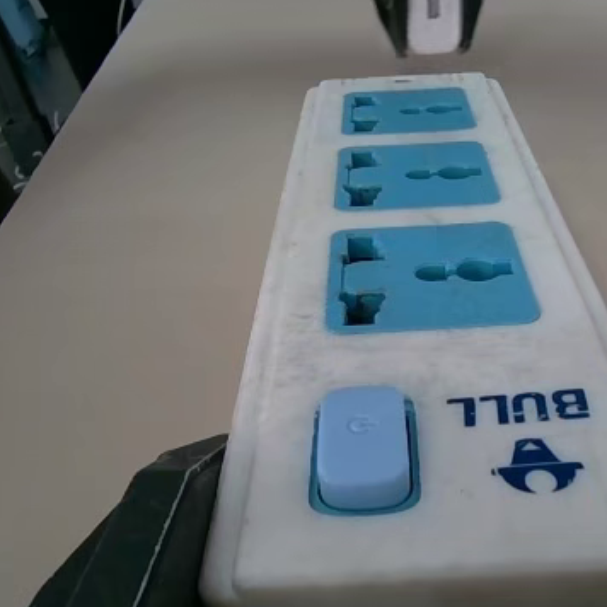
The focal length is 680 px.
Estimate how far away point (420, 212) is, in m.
0.128
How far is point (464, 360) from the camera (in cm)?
9.2
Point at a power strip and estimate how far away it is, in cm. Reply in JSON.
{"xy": [457, 505], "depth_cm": 7.3}
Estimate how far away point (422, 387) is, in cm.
8.8
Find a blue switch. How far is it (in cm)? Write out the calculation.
Location: (364, 444)
Edge pixels: (316, 448), (410, 448)
Span in the image = 410 - 316 = 94 px
True span ≈ 1.1 cm
Distance = focal length × true span / span in the image = 680 × 1.1 / 94 = 8.0 cm
